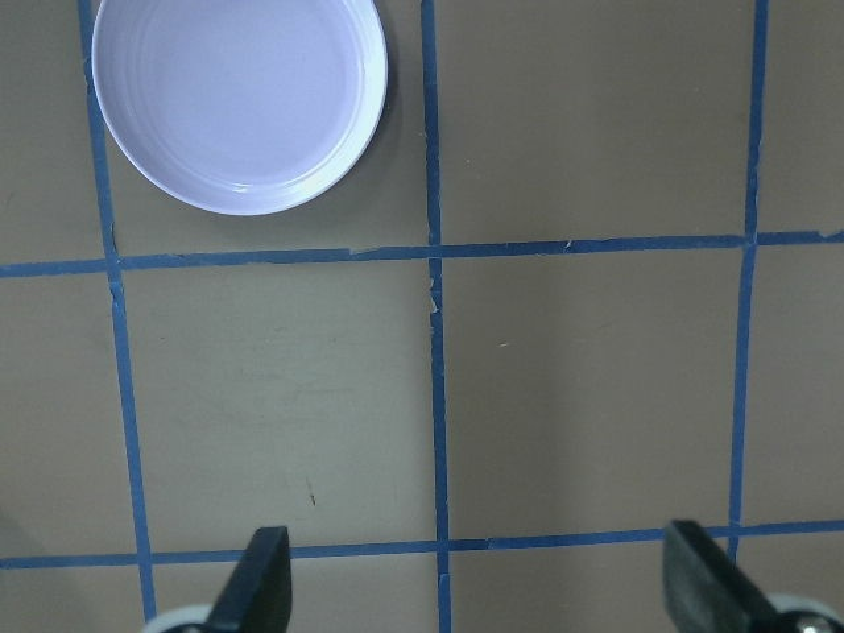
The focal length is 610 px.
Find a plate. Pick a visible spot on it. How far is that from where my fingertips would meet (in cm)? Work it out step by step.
Where the fingertips would meet: at (472, 538), depth: about 16.0 cm
Plate: at (244, 104), depth: about 44.2 cm
Ahead = object depth - fingertip depth = 44.2 - 16.0 = 28.2 cm
Right of the fingertips: about -14.3 cm
Down from the fingertips: about -21.2 cm
Distance = sqrt(ahead^2 + right^2 + down^2) = sqrt(28.2^2 + (-14.3)^2 + (-21.2)^2) = 38.1 cm
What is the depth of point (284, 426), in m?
0.485
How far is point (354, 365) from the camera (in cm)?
47.9
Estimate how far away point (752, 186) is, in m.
0.464
